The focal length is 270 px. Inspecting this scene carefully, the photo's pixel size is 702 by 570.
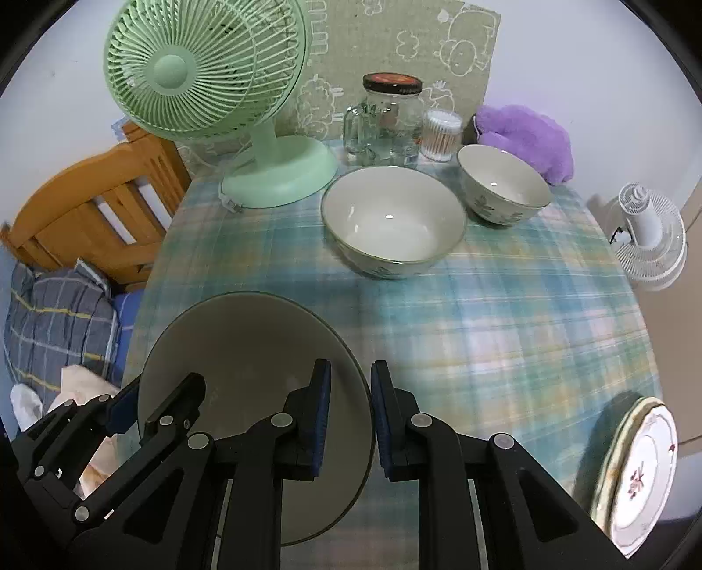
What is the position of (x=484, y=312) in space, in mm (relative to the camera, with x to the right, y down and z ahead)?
(134, 12, 244)

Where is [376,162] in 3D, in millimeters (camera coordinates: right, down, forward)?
(37, -183, 324)

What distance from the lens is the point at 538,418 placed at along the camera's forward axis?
7.43 inches

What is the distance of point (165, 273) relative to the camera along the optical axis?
0.274 metres

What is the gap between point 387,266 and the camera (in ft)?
0.656

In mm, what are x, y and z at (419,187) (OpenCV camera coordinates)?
(70, -112, 246)

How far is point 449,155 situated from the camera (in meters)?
0.366

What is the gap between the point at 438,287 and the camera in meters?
0.259

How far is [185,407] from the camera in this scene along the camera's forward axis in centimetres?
10.9

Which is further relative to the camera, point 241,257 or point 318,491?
point 241,257

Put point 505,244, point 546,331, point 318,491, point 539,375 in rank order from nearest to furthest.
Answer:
point 318,491
point 539,375
point 546,331
point 505,244

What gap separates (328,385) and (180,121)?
0.260 metres

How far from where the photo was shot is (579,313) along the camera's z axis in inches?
9.41

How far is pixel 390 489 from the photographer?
0.560 ft

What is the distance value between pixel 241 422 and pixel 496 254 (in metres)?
0.303

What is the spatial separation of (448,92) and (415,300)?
370 millimetres

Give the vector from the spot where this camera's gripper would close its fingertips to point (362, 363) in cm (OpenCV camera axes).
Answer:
(1.0, 1.7, 9.5)

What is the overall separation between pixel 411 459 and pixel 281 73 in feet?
0.867

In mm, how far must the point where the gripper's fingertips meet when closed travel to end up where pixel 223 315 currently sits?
73

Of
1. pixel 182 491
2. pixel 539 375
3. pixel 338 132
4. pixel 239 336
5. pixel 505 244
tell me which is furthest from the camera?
pixel 338 132

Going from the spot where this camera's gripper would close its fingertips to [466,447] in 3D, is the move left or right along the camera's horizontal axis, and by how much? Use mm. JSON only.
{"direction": "right", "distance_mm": 36}

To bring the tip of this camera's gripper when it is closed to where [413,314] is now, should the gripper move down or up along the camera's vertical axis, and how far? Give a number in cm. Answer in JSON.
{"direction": "up", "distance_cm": 2.3}

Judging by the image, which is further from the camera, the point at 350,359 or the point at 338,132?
the point at 338,132

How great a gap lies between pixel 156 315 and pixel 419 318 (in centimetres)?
28.0

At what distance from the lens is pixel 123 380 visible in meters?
0.208

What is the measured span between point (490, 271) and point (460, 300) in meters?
0.059

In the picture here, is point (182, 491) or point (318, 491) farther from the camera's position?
point (318, 491)
